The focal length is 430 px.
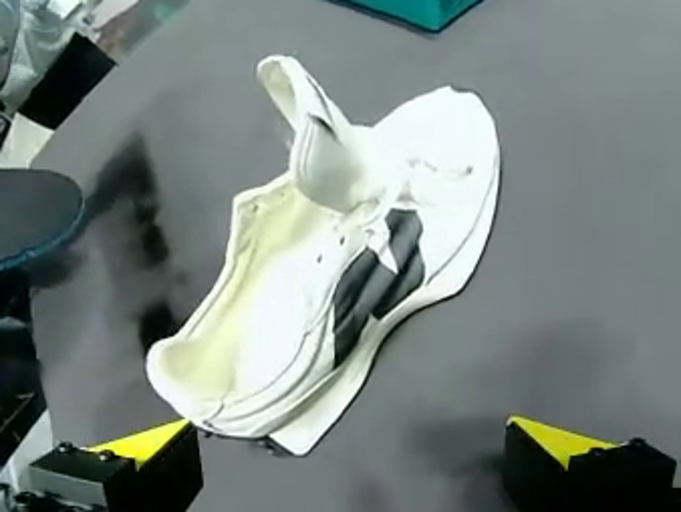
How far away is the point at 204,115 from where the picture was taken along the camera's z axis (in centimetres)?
49.8

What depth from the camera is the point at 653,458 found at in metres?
0.062

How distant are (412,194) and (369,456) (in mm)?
167

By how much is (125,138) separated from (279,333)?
1.608 ft

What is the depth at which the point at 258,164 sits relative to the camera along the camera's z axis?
16.22 inches

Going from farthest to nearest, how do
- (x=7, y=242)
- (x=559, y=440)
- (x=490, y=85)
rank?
(x=490, y=85) → (x=7, y=242) → (x=559, y=440)

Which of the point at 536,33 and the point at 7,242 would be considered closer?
the point at 7,242

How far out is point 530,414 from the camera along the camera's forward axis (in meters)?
0.226

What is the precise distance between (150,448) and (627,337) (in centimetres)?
26.0

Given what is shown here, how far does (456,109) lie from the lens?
0.273 meters

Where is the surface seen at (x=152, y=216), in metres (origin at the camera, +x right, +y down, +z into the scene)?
(-0.214, -0.046, 0.452)

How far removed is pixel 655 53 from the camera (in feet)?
0.932

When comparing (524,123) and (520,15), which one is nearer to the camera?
(524,123)

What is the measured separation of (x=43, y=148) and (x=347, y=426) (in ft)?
2.986

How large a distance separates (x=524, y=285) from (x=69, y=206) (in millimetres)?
278

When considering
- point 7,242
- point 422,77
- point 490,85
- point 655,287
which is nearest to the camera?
point 7,242

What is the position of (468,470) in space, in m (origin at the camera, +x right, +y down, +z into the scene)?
(0.077, 0.129, 0.226)

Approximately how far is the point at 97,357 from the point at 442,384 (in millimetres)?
356

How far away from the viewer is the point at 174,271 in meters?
0.397

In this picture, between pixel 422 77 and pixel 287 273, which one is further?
pixel 422 77

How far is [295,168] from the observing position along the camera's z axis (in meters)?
0.172

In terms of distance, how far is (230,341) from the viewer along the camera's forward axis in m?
0.249

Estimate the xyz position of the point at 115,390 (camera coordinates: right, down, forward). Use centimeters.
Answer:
(-22.4, 13.0, 36.7)
